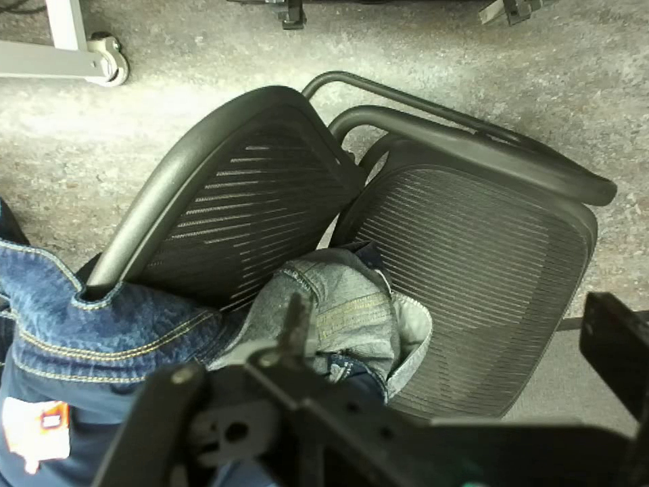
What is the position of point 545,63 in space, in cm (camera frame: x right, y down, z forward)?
(50.9, -41.3, 111.7)

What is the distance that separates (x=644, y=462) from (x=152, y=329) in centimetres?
30.6

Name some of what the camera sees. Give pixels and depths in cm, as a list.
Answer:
- seat [483,264]: 85.2 cm
- jean jacket [118,331]: 31.3 cm

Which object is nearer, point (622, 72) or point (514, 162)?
point (514, 162)

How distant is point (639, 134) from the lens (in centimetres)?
115.2

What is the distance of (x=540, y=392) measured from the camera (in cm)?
137.6

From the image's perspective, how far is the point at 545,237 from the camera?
81.1 cm

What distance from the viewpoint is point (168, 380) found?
4.17 inches

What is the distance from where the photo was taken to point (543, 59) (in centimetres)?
111.4

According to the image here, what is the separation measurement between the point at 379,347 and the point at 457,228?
33.7 centimetres

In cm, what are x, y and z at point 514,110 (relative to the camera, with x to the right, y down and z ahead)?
(45.1, -31.5, 115.3)

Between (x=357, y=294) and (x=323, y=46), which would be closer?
(x=357, y=294)

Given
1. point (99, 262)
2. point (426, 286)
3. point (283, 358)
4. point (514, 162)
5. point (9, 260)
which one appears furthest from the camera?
point (426, 286)

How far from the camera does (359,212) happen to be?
0.84m

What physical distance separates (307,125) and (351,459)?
1.190 feet

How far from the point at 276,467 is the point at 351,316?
1.501 feet

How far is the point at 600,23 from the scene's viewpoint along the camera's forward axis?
108.4cm

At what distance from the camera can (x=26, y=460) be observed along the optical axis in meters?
0.33
